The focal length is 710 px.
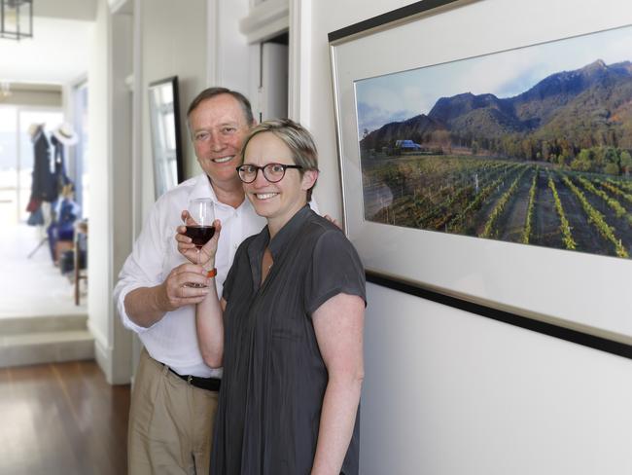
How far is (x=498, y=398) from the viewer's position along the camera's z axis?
1510 mm

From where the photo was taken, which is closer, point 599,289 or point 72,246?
point 599,289

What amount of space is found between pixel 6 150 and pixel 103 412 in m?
10.8

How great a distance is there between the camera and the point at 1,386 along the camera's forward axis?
5793 mm

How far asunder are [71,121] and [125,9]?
790cm

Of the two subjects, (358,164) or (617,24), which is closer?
(617,24)

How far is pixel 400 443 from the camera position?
6.16 feet

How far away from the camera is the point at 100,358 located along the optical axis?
254 inches

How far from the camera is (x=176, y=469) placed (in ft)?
7.42

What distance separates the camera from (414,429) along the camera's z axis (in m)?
1.81

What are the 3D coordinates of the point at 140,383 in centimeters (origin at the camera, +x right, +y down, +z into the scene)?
(-58, 48, 234)

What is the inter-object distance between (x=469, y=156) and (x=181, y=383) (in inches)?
48.0

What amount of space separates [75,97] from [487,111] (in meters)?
12.5

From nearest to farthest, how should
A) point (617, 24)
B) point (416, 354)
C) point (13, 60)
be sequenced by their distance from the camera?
point (617, 24) → point (416, 354) → point (13, 60)

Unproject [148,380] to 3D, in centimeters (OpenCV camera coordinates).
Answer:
(-55, 47, 231)

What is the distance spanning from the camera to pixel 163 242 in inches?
88.6

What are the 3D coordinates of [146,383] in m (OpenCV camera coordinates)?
(-0.56, 0.48, 2.31)

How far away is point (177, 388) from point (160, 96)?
2441mm

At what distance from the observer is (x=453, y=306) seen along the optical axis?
162 centimetres

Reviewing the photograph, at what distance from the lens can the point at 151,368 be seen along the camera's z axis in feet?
7.57

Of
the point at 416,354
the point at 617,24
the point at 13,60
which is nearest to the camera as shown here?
the point at 617,24

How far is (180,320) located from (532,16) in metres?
1.41

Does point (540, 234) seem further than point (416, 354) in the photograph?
No
